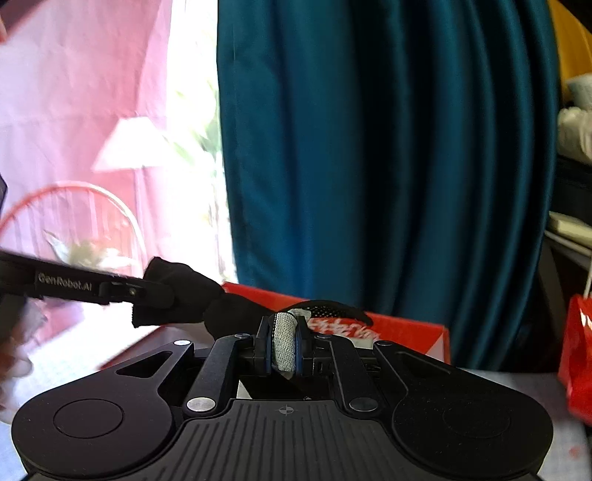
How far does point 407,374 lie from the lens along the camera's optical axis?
6.6 cm

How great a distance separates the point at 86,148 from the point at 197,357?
23.41 inches

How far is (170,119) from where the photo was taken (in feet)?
2.038

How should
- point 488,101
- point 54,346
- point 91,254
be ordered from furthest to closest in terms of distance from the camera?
point 91,254 → point 54,346 → point 488,101

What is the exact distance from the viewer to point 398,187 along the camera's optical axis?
383 millimetres

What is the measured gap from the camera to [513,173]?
0.297 m

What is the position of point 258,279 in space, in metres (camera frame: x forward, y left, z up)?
(0.526, 0.048, -0.041)

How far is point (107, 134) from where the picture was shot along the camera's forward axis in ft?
1.573

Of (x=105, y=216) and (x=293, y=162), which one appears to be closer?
(x=293, y=162)

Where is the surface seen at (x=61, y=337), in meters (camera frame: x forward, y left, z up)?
(0.439, 0.485, -0.173)

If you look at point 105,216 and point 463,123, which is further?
point 105,216

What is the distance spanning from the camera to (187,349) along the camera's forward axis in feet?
0.268

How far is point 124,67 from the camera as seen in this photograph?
0.455 metres

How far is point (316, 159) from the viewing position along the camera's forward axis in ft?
1.234

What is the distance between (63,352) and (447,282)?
72.3 cm

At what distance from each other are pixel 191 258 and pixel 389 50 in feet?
2.422

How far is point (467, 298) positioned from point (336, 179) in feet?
0.994

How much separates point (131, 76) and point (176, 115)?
0.180m

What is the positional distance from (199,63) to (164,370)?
0.861 m

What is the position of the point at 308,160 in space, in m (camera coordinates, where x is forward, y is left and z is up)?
(0.384, -0.037, 0.142)

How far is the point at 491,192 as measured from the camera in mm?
328

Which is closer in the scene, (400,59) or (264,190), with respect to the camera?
(400,59)

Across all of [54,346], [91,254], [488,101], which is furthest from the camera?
[91,254]
